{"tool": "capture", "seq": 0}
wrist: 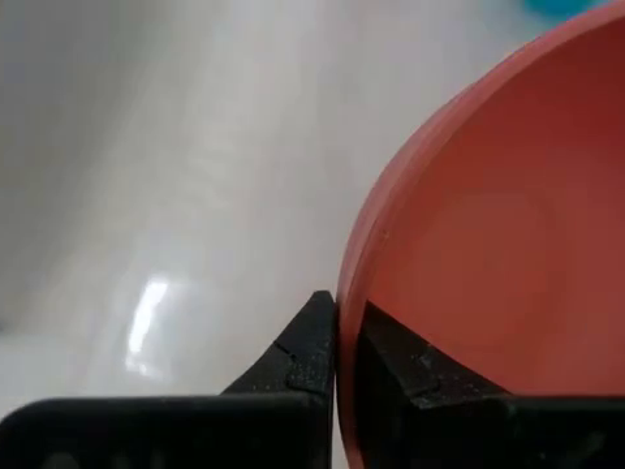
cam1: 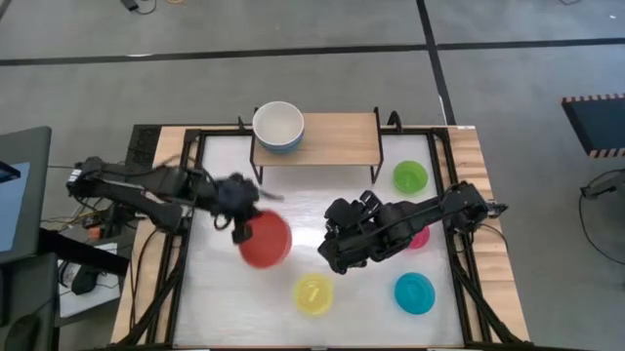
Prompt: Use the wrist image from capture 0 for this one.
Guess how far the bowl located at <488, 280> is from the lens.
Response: approximately 0.143 m

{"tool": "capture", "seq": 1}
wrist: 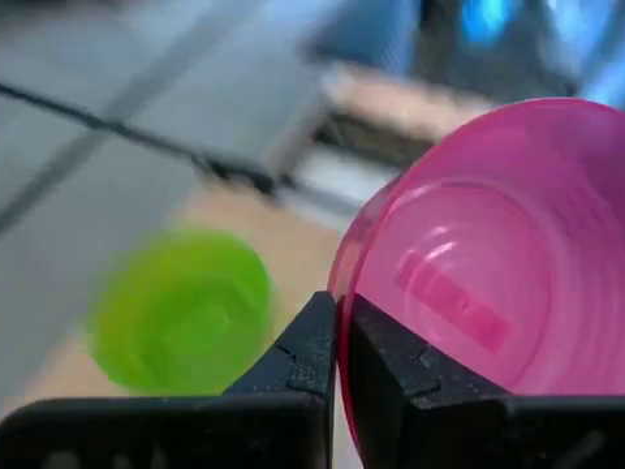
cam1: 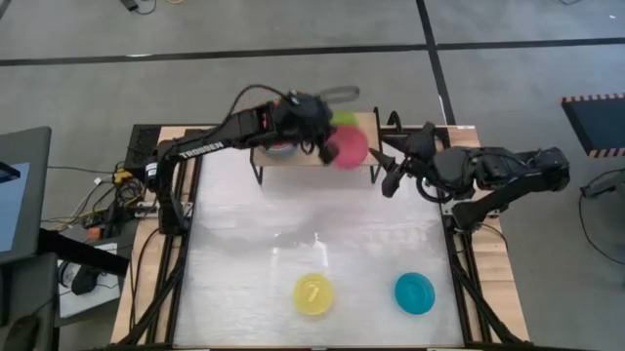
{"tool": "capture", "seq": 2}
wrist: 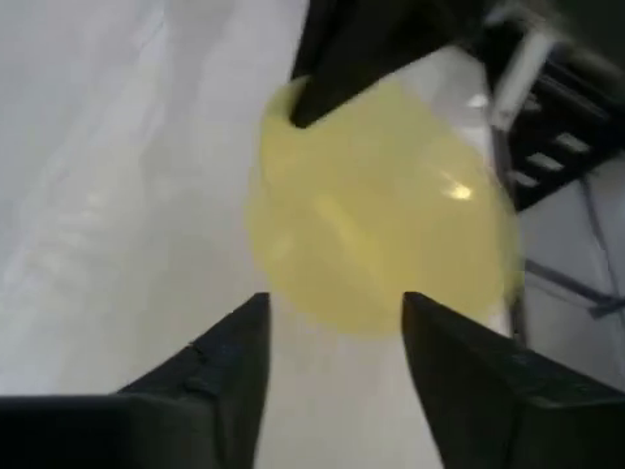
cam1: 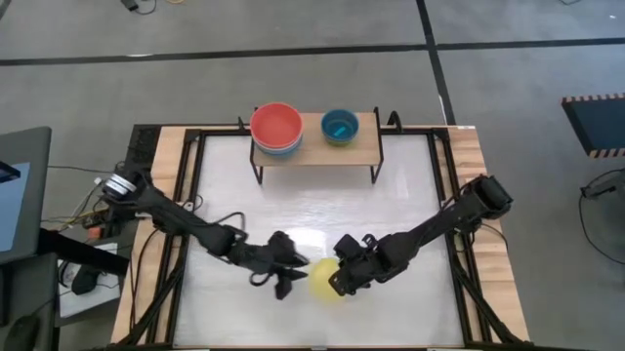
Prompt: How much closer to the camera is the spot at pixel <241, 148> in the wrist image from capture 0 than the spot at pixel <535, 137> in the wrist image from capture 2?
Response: 0.267 m

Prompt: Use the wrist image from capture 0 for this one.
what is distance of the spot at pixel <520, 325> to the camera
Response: approximately 0.150 m

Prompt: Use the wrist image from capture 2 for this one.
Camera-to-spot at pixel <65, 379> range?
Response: approximately 0.192 m

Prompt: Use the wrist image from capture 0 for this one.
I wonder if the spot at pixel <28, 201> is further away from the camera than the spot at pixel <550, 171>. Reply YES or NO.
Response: YES

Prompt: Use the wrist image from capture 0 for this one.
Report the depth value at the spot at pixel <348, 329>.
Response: approximately 0.087 m

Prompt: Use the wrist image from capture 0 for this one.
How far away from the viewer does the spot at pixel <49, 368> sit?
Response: approximately 0.292 m

